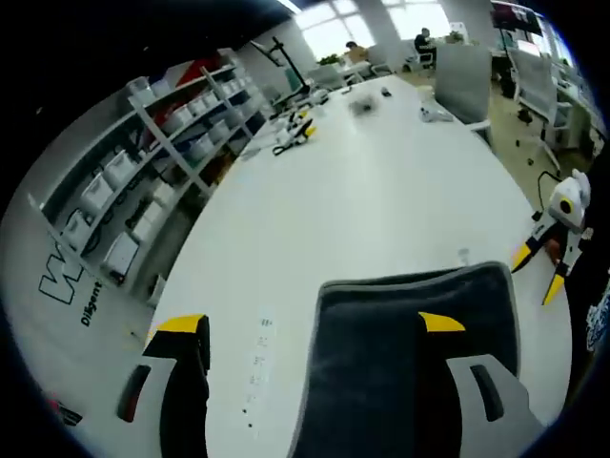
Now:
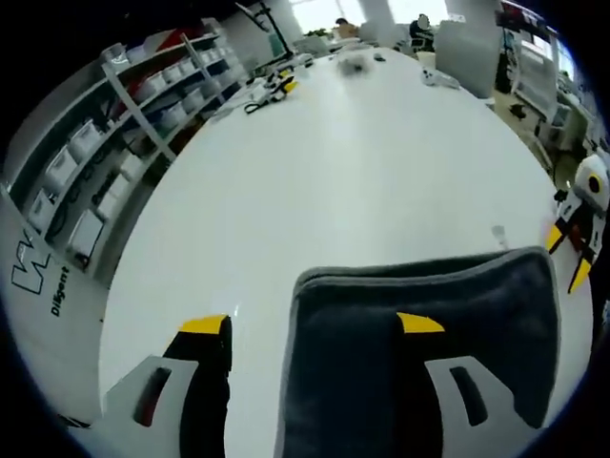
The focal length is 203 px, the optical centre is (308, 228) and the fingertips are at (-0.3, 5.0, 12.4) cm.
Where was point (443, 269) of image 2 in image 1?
[416, 279]
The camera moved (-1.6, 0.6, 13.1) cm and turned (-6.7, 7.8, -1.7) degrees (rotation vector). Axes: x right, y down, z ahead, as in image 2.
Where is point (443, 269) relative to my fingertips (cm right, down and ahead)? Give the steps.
Same point in image 1: (416, 279)
Lens distortion: too large to triangulate
Depth by eye ≈ 17.5 cm
Right of the camera ≈ 14.2 cm
Down from the camera ≈ 4.3 cm
From the fingertips = (right, down, depth) - fingertips = (14.2, 4.3, 17.5) - (-0.3, 5.0, 12.4) = (14.5, -0.7, 5.1) cm
If I closed now, would that point be between the fingertips? no
